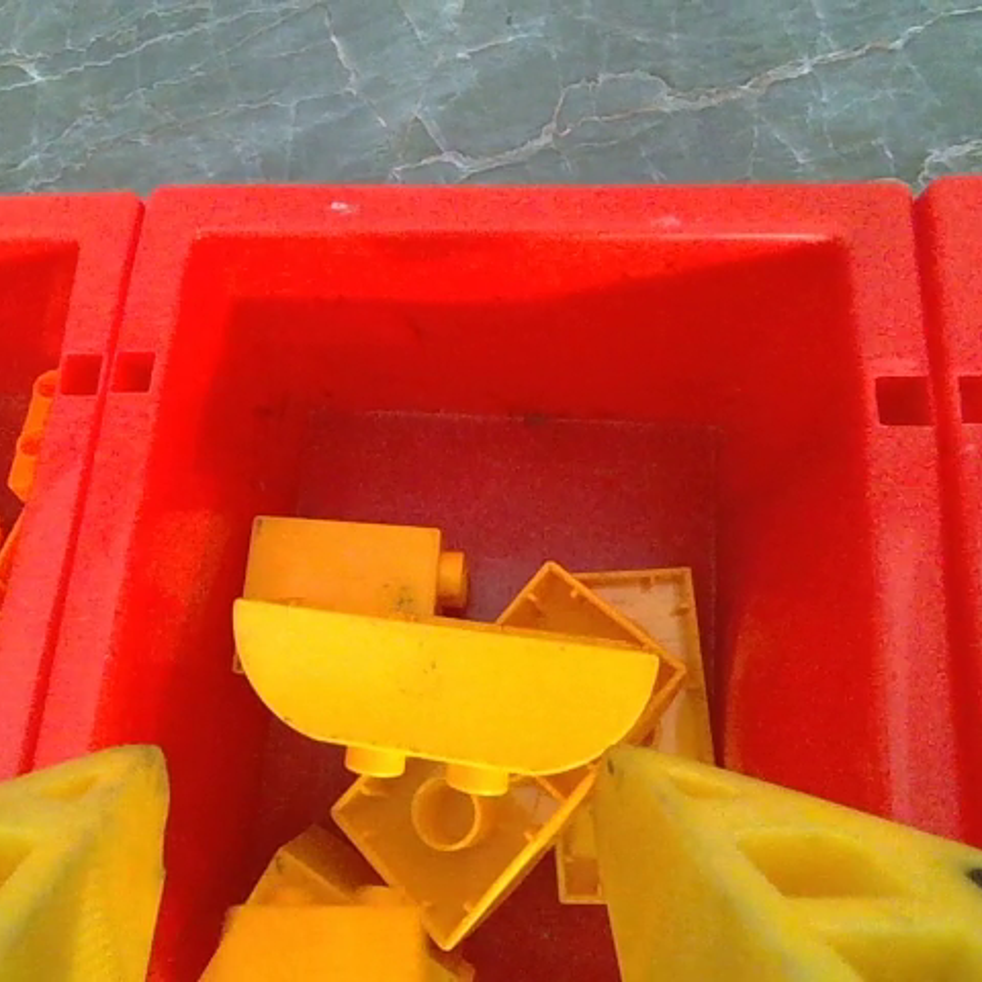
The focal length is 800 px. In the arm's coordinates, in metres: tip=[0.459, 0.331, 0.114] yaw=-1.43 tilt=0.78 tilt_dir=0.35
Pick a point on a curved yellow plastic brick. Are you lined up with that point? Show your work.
Curved yellow plastic brick: pixel (432, 686)
Where the gripper would land, going straight down: (415, 775)
Error right in the picture ≈ 0.004 m
Error up in the picture ≈ 0.013 m
Picture right, in the arm's axes = (cos(yaw), sin(yaw)) = (cos(-1.43), sin(-1.43)) = (0.140, -0.990)
Picture up, in the arm's axes = (-sin(yaw), cos(yaw)) = (0.990, 0.140)
Move = error right × picture right + error up × picture up = 0.004 × (0.140, -0.990) + 0.013 × (0.990, 0.140) = (0.013, -0.002) m
Target = tip + move = (0.459, 0.331) + (0.013, -0.002) = (0.472, 0.329) m
Length of the move = √(0.013² + (-0.002)²) = 0.013 m
Lined up (within 0.02 m)? 0.013 < 0.02, so yes
